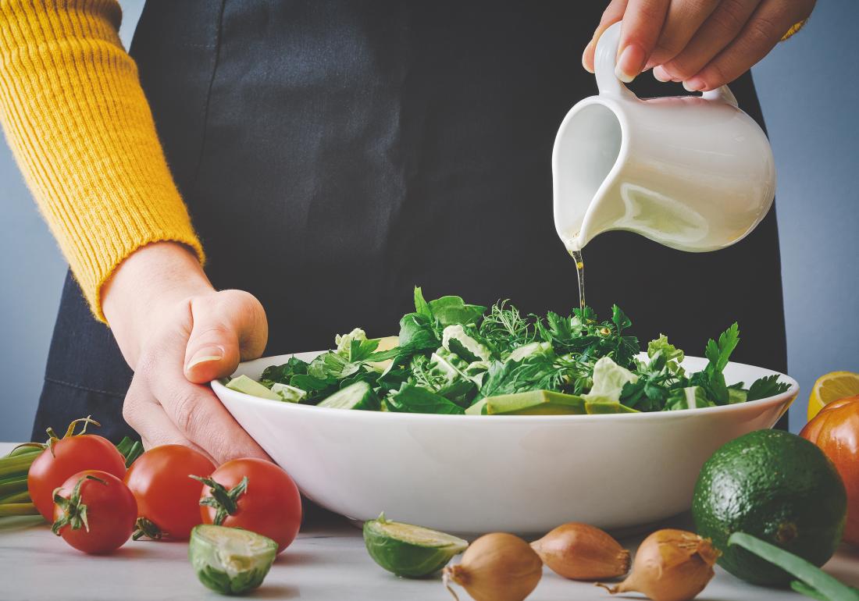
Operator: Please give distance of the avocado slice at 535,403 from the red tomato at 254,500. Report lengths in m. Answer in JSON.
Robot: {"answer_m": 0.131}
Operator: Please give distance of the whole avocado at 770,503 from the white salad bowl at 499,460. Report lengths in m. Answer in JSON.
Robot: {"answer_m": 0.115}
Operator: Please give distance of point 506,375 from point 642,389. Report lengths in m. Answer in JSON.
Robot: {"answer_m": 0.064}
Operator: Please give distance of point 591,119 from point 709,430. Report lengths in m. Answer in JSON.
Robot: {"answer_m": 0.247}
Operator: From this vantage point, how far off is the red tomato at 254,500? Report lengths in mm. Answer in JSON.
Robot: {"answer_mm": 569}
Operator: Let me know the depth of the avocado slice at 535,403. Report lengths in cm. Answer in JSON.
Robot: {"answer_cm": 57.0}
